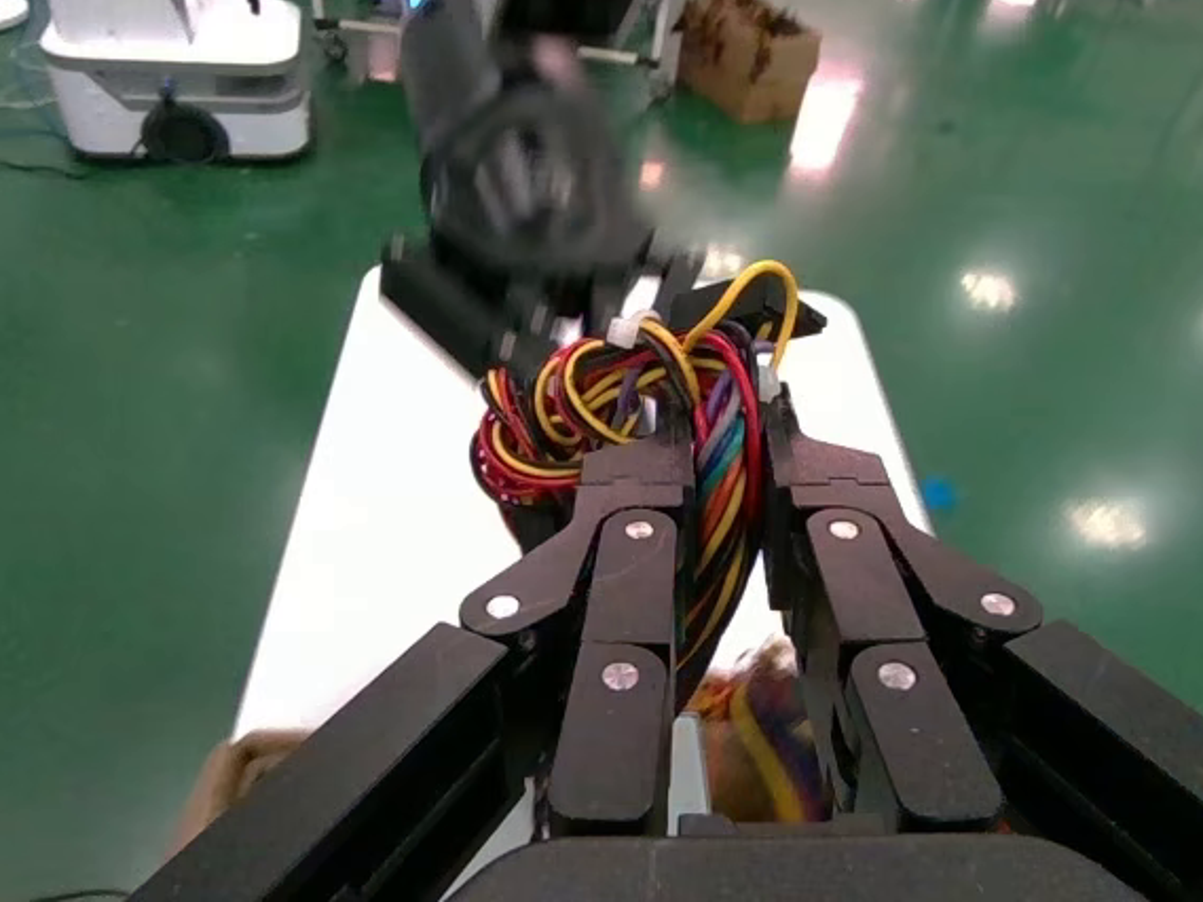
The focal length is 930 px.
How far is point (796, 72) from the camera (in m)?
3.104
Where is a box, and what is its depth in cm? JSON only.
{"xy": [751, 47], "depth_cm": 299.2}
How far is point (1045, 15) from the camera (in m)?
4.256
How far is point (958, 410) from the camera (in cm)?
223.8
